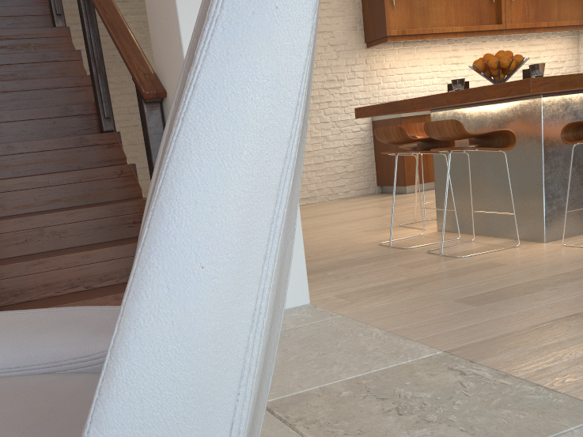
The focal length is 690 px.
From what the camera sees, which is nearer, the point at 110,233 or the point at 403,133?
the point at 110,233

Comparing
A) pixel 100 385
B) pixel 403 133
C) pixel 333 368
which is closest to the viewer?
pixel 100 385

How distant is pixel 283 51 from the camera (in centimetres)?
71

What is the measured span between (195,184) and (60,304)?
8.72 feet

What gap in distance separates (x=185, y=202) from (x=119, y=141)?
349 cm

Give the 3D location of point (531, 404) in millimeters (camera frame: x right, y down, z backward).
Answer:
(653, 502, -1820)

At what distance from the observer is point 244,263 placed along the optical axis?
27.0 inches

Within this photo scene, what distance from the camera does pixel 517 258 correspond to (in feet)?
12.3

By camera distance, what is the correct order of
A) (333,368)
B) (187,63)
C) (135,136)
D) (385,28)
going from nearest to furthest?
(187,63) < (333,368) < (135,136) < (385,28)

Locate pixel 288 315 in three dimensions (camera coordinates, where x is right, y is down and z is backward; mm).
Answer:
(-14, 437, -3074)

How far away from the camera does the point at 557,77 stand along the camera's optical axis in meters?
3.60

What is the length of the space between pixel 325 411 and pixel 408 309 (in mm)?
1110

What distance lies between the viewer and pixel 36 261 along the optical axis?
3285mm

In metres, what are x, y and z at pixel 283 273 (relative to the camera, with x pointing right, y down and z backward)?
(-0.01, 0.06, -0.75)

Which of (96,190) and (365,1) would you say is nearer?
(96,190)

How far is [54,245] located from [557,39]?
798cm

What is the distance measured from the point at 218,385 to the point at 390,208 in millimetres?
6191

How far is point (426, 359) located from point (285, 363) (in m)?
0.49

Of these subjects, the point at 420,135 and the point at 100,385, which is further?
the point at 420,135

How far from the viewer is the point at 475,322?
8.66 ft

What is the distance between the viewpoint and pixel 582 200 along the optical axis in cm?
420

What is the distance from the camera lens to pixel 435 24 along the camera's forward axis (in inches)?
321

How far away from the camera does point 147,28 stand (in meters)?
8.72
